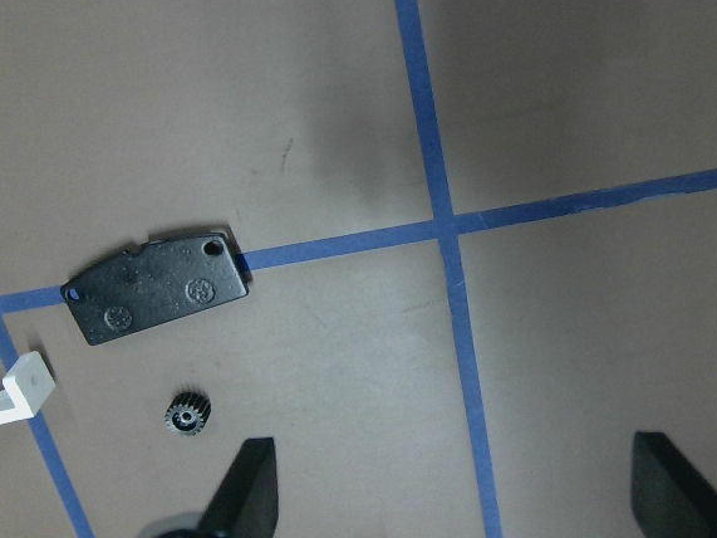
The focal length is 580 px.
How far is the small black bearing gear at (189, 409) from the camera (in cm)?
30.3
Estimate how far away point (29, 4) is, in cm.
25.9
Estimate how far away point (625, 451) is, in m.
0.336
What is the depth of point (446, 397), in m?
0.323
